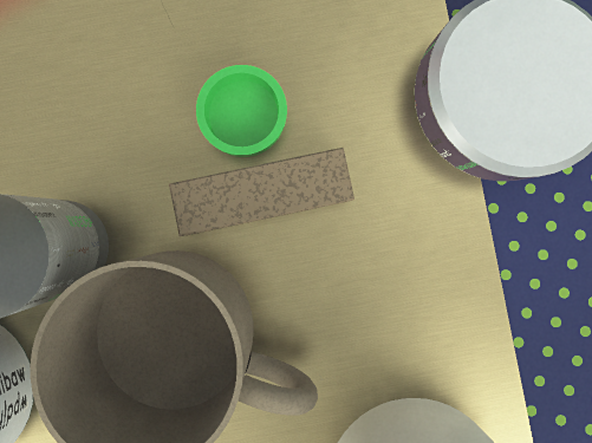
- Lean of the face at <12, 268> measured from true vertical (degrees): 23 deg
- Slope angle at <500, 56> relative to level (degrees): 0 deg
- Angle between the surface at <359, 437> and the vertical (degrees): 0 deg
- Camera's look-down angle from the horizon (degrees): 89 deg
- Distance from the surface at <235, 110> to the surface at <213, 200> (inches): 2 in
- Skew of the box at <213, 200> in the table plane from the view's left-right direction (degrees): 12 deg
